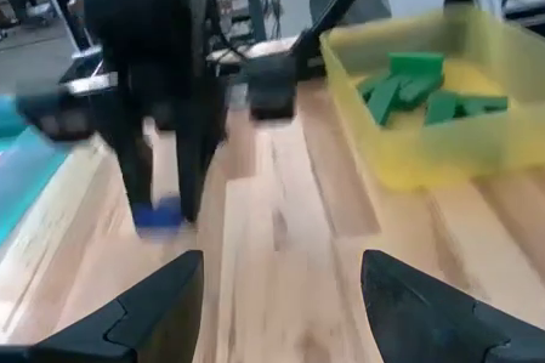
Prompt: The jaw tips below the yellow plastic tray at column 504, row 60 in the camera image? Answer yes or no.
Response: yes

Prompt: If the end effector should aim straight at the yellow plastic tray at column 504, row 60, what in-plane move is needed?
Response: 26.1 cm to the right; 5.5 cm up

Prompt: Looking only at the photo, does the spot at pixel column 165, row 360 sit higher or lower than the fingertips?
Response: lower

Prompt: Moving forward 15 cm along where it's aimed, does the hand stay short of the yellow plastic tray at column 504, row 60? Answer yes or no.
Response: yes

